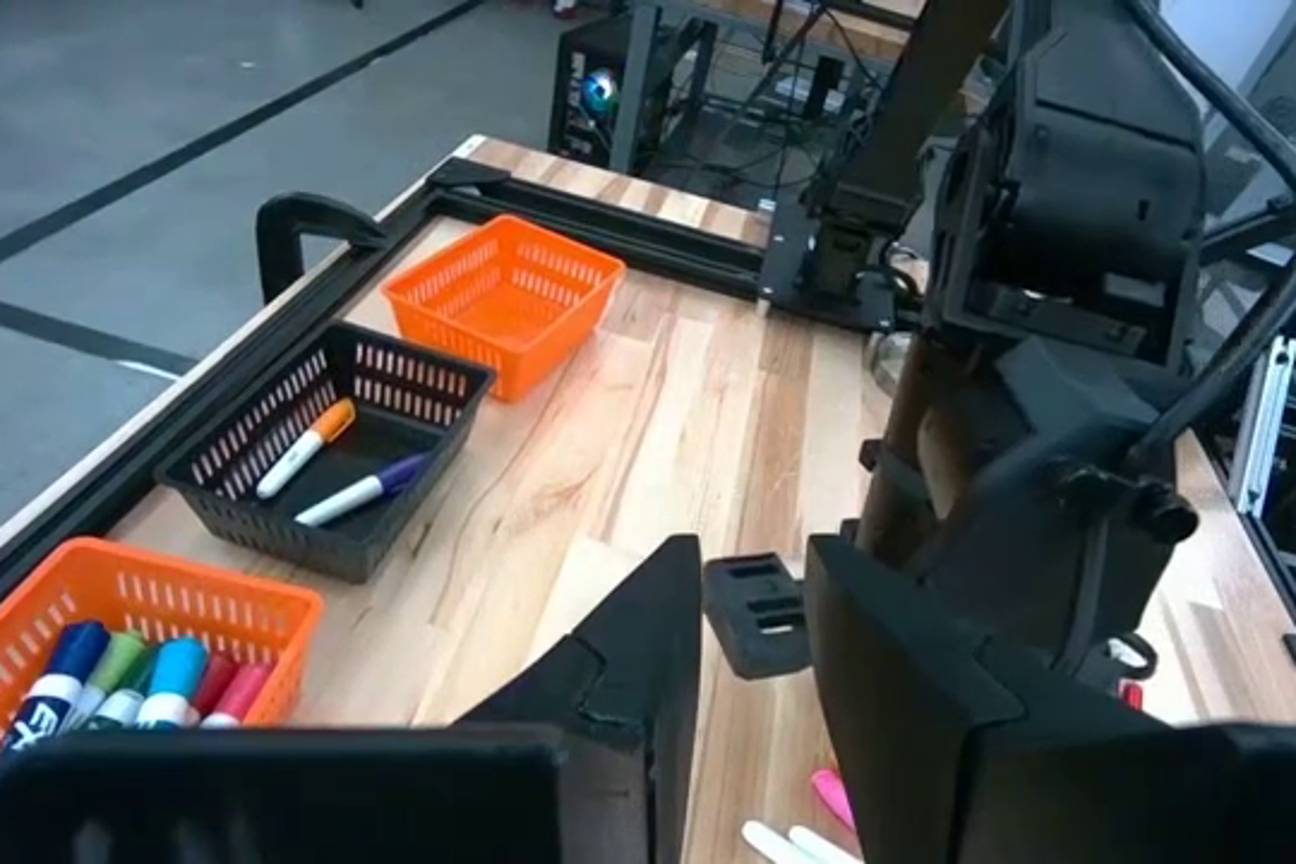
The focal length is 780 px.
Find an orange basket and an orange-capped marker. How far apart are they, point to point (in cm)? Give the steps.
Orange basket: pixel (500, 301), depth ~ 62.4 cm
Orange-capped marker: pixel (334, 421), depth ~ 47.3 cm
Difference across the image ~ 11.9 cm
Depth difference = 62.4 - 47.3 = 15.1 cm
Straight-line distance = sqrt(difference across the image**2 + depth difference**2) = sqrt(11.9**2 + 15.1**2) = 19.2 cm
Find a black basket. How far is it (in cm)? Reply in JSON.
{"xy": [414, 387], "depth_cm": 48.9}
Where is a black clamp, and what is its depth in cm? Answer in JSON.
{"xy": [757, 613], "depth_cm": 32.5}
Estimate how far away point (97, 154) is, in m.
2.270
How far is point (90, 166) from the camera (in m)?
2.206
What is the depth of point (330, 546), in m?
0.376
